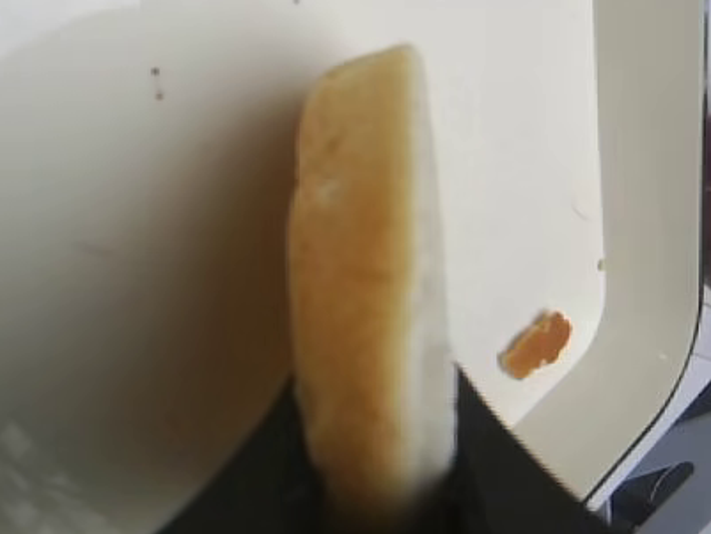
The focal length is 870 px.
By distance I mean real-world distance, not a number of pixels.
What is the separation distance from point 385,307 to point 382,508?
0.020 metres

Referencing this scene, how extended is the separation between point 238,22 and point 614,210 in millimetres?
133

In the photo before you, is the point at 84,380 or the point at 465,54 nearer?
the point at 84,380

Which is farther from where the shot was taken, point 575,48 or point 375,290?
point 575,48

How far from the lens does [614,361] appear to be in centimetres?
24.9

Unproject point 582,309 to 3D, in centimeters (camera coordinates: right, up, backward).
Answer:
(6.4, -1.2, -24.3)

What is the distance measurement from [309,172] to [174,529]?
0.043 meters

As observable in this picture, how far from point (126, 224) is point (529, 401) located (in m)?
0.138

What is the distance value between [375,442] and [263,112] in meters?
0.074

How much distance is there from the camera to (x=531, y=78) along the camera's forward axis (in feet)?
0.636

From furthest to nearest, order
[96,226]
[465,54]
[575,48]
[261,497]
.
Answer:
1. [575,48]
2. [465,54]
3. [96,226]
4. [261,497]

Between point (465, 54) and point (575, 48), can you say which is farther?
point (575, 48)

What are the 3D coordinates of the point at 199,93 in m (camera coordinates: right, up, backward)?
(-0.024, 0.027, -0.136)

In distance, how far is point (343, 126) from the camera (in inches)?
4.03

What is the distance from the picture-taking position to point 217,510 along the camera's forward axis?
8.0 cm

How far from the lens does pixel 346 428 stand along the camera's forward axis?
0.089m

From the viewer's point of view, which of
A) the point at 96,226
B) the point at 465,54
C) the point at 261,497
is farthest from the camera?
the point at 465,54

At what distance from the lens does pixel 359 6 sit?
153 mm

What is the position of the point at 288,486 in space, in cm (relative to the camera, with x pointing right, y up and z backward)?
(-0.6, -2.1, -8.4)

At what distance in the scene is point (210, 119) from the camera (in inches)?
5.44

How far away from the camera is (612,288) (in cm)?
24.7

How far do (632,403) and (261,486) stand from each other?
0.586 ft

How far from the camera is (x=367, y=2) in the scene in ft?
0.504
